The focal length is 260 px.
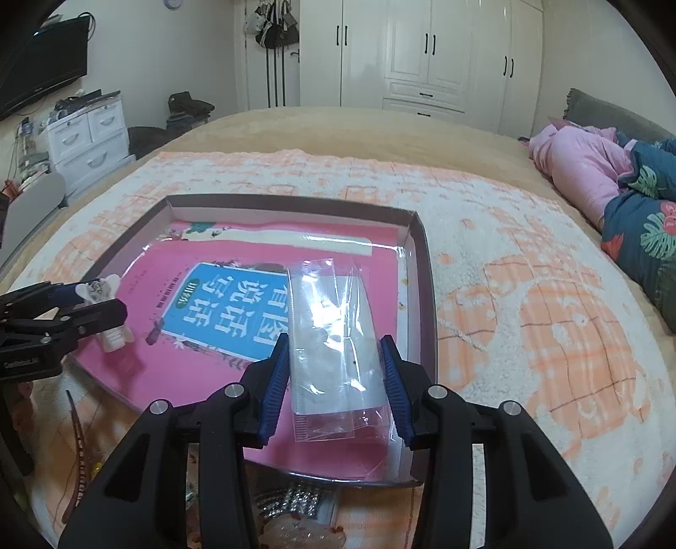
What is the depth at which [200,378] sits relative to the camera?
0.15 meters

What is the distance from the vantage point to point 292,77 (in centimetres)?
227.9

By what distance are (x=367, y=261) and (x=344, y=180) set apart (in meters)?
0.18

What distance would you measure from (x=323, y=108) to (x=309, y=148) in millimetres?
950

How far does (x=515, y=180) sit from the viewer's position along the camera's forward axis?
1.652 ft

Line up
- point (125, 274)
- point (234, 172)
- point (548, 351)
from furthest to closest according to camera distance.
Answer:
point (234, 172), point (125, 274), point (548, 351)

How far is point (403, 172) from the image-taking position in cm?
41.1

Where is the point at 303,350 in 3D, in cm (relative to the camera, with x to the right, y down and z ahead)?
(-1.4, 3.1, 10.7)

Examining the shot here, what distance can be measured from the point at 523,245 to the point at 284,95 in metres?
3.15

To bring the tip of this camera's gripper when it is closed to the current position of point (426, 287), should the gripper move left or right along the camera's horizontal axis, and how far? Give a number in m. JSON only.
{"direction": "right", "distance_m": 0.062}

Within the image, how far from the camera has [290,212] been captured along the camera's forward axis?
0.26 metres

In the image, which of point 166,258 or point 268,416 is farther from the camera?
point 166,258

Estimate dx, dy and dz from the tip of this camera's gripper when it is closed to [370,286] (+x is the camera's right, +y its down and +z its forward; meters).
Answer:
(0.028, -0.030, 0.086)

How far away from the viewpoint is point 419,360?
5.68 inches

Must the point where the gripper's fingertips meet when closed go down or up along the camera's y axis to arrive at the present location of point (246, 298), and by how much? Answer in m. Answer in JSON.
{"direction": "up", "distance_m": 0.020}

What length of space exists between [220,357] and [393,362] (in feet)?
0.41

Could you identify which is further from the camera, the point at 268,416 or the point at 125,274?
the point at 125,274

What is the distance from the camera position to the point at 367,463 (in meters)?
0.11

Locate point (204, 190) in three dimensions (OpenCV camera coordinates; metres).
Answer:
(-0.204, -0.137, 0.353)

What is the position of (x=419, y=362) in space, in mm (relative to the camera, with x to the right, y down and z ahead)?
(50, 50, 143)

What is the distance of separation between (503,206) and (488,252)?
0.18m

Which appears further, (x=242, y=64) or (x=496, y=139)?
(x=242, y=64)

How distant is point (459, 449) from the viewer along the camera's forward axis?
4.8 cm

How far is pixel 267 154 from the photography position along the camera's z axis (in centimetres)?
47.3

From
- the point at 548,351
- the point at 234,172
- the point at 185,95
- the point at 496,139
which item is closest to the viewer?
the point at 548,351

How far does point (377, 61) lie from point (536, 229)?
2.34 metres

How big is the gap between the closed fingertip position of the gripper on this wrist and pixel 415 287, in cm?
9.4
